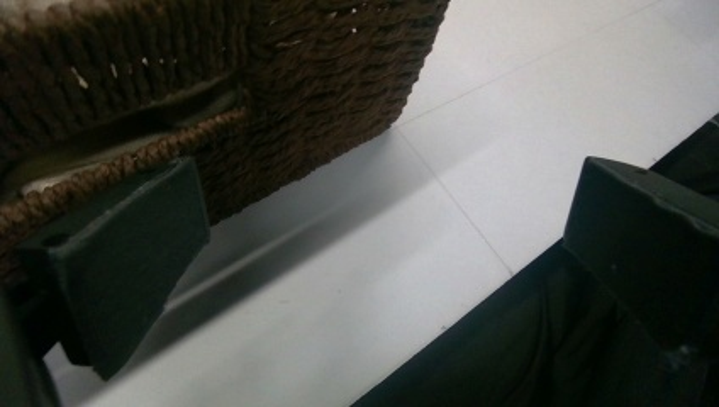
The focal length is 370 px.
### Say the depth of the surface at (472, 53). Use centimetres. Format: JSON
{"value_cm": 26.0}

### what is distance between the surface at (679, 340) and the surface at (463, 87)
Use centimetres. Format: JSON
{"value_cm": 20.8}

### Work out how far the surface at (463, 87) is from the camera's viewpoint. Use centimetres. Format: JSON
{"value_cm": 24.4}

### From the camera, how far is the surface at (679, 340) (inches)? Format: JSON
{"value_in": 2.5}

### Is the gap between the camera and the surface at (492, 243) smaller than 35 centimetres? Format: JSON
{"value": true}

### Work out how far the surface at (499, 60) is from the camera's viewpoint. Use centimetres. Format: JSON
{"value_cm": 26.2}

